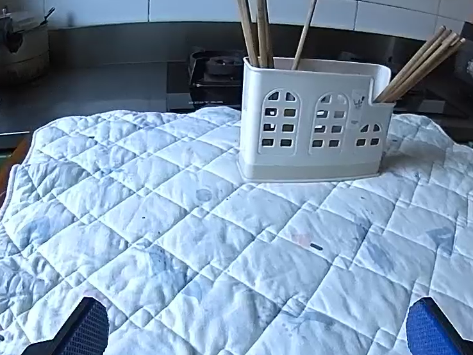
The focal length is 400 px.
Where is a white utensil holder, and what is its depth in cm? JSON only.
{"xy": [311, 123], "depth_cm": 45.9}
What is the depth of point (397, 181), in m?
0.52
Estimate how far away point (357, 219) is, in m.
0.43
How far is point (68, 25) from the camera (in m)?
1.01
